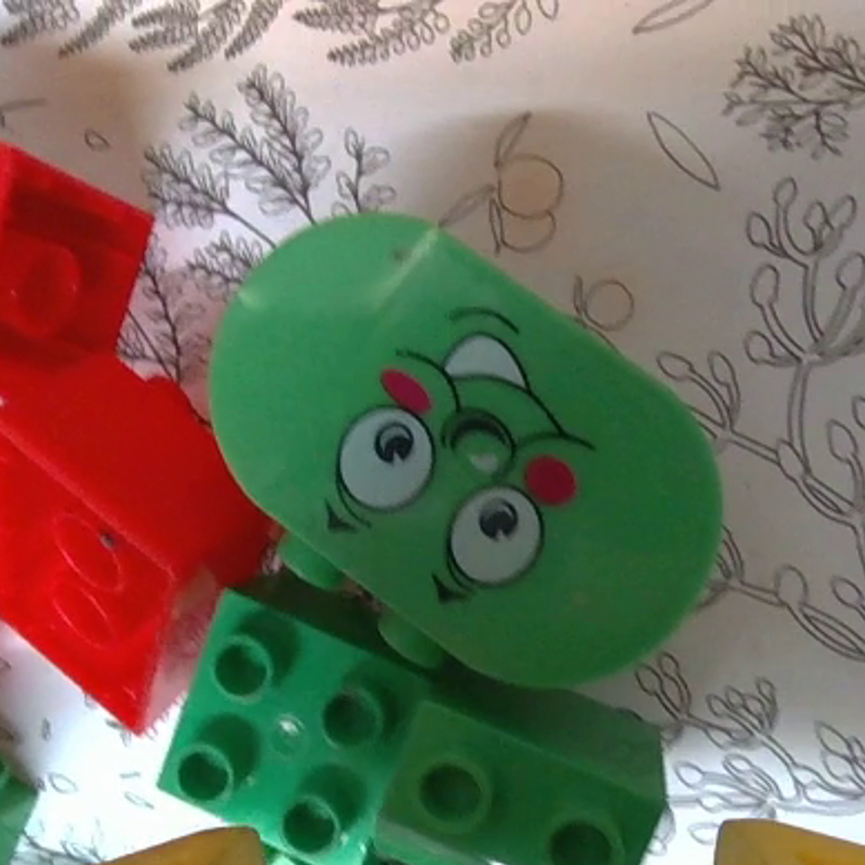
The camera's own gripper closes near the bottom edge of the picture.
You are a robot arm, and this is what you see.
> In the end effector's frame, where vertically is the long green brick @ (519, 812) compared with the gripper's line of pointing? In mm, please. A rough figure will do. Tell me briefly.
Roughly 1 millimeter up.
> What is the depth value of the long green brick @ (519, 812)? In mm, please. A rough figure will do. Tell me briefly.
Depth: 99 millimeters.
> Quick sanity check: is the square green brick @ (299, 746) closer than 20 millimeters to the end effector tips? Write 1 for yes and 0 for no.
0
> What lateral offset separates the long green brick @ (519, 812) from the gripper's fingertips? In mm, please. A rough figure will do. Tell me briefly.
3 millimeters to the right or so.
